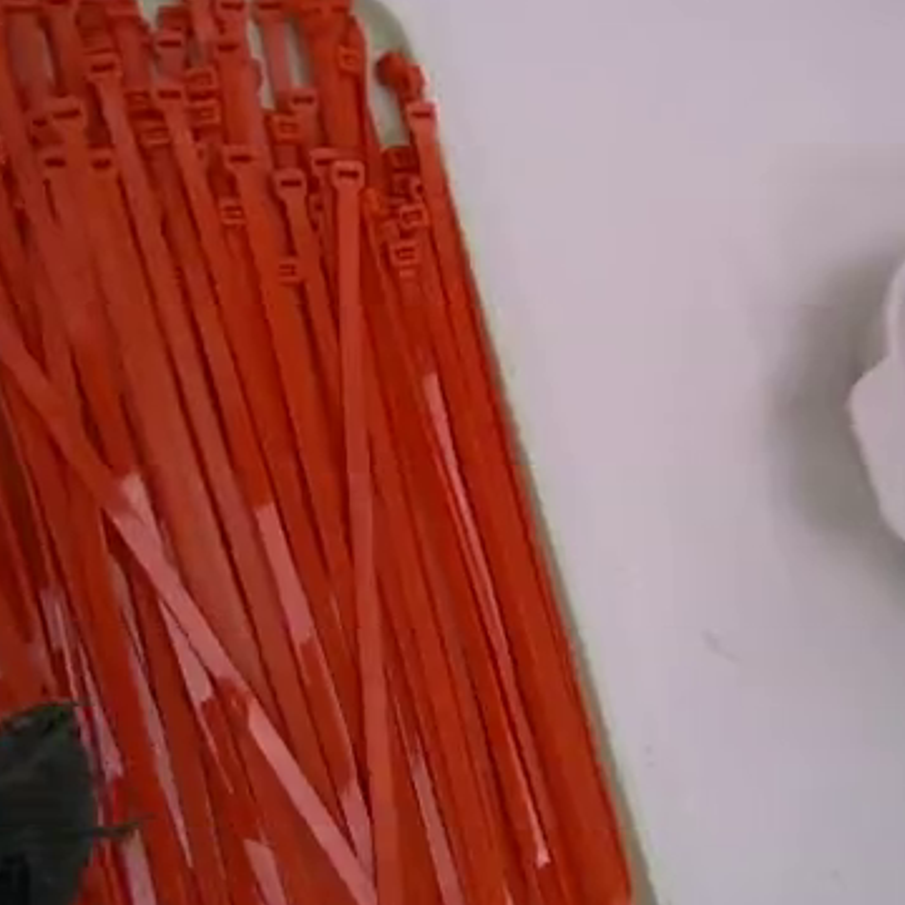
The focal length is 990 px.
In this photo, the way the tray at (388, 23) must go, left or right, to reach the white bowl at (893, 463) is right.
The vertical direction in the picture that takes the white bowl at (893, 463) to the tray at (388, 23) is up.
